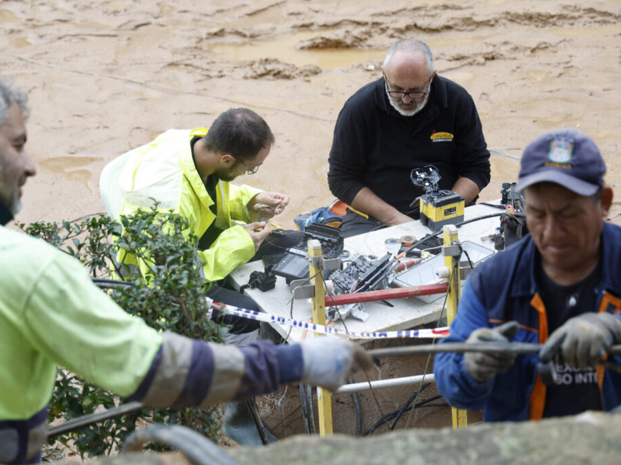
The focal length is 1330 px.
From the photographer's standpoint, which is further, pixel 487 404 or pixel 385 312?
pixel 385 312

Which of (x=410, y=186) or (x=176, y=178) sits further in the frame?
(x=410, y=186)

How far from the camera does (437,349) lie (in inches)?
146

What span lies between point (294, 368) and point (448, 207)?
4336 mm

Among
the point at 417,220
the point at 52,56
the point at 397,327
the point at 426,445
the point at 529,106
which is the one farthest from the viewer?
the point at 52,56

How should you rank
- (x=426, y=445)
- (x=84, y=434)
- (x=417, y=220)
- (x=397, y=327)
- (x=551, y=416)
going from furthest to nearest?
(x=417, y=220), (x=397, y=327), (x=84, y=434), (x=551, y=416), (x=426, y=445)

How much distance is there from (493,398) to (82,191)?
10.2m

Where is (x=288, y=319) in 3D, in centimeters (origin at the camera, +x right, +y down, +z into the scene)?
(-11, 43, 650)

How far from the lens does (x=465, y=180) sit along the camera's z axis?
30.6 feet

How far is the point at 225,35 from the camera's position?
21.5 metres

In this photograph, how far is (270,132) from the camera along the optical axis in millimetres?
8271

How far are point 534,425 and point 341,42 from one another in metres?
17.7

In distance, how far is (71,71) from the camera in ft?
63.4

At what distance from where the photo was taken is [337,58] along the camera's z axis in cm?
1977

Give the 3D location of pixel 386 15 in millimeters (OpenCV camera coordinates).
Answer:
(1237, -3545, 21716)

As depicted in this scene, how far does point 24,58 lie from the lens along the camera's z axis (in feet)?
66.4

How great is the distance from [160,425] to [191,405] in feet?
2.24

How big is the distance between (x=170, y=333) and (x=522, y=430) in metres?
1.14

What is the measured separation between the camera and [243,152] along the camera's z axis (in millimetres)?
7934

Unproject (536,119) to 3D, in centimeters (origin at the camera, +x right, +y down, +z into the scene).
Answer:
(264, -132, 1553)

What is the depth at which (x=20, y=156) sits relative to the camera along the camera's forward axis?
146 inches

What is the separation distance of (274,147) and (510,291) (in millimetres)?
11432

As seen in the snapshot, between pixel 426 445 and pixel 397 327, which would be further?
pixel 397 327
